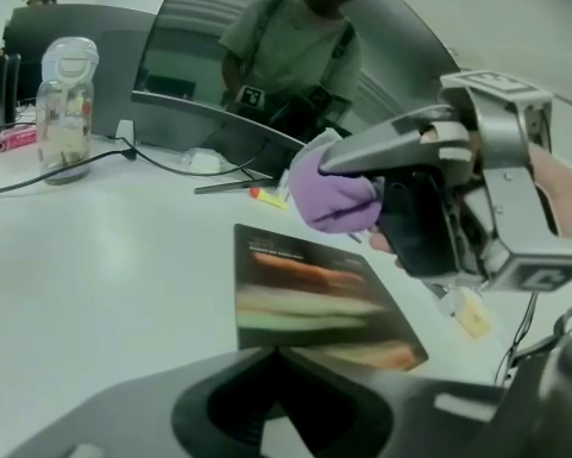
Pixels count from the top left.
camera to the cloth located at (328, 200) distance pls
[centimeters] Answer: It's about 13.6 cm away.
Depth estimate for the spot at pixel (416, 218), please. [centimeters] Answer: It's roughly 12.9 cm from the lens.
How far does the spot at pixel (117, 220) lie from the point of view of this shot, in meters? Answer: Maybe 0.143 m.
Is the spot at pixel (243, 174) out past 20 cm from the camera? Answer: Yes
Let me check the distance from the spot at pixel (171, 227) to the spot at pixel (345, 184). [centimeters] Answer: Straight line: 17.1 cm.
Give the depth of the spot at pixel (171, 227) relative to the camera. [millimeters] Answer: About 171 mm.
